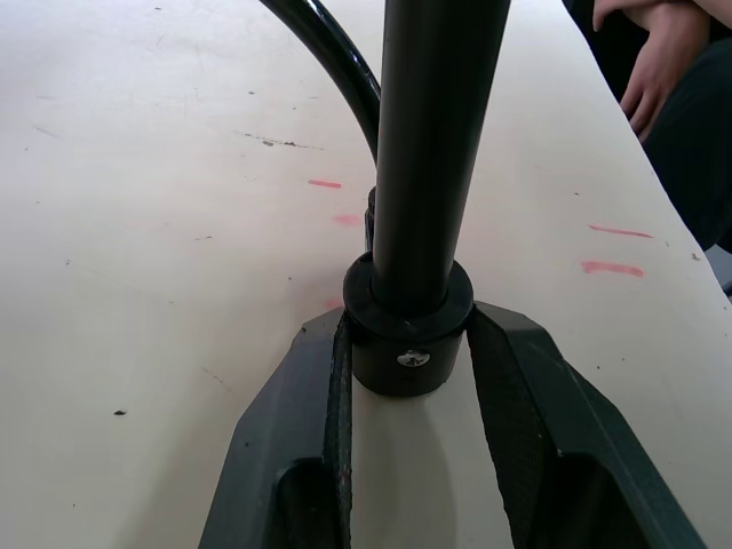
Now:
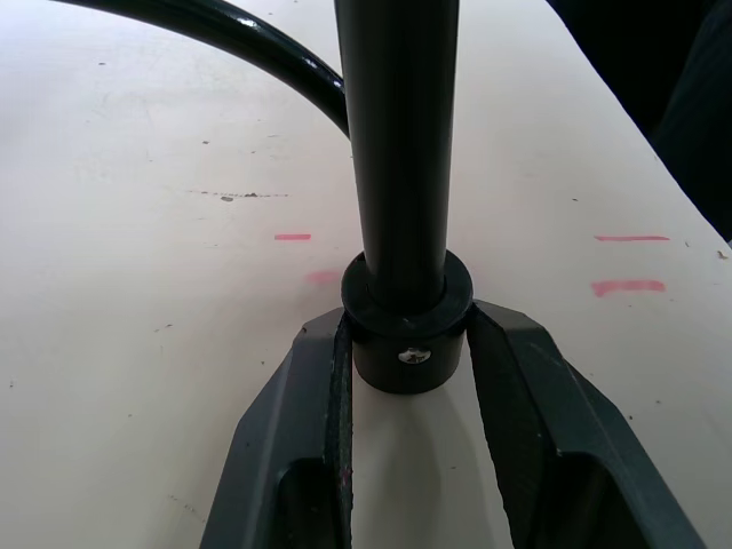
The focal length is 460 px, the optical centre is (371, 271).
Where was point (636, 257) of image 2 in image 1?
[621, 247]
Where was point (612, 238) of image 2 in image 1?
[603, 229]
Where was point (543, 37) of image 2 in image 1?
[567, 54]
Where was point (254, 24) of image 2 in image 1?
moved
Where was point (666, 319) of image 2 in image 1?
[639, 298]
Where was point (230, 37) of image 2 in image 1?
moved
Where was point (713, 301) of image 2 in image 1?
[681, 291]
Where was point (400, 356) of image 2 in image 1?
on the gripper
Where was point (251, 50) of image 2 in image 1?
moved
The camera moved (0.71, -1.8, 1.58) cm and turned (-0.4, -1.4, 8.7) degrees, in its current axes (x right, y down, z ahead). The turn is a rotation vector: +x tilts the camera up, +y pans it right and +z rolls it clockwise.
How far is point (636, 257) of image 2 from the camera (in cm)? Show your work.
Same point in image 1: (621, 247)
Lens distortion: small
Without the rotation = (621, 247) rotated by (0.4, 1.4, -8.7) degrees = (629, 204)
Parallax in y = 204 − 257 = -53 px
Pixels from centre = 204 − 271 = -67 px
Depth = (focal length × move down − pixels from centre × move ahead) / parallax = (460 × (-1.8) − (-67) × 1.58) / (-53) = (-828 − (-105.86)) / (-53) = -722.14 / (-53) = 13.6 cm
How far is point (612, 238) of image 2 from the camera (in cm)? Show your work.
Same point in image 1: (603, 229)
Lens distortion: small
Without the rotation = (603, 229) rotated by (0.4, 1.4, -8.7) degrees = (608, 189)
Parallax in y = 189 − 238 = -49 px
Pixels from centre = 189 − 271 = -82 px
Depth = (focal length × move down − pixels from centre × move ahead) / parallax = (460 × (-1.8) − (-82) × 1.58) / (-49) = (-828 − (-129.56)) / (-49) = -698.44 / (-49) = 14.3 cm
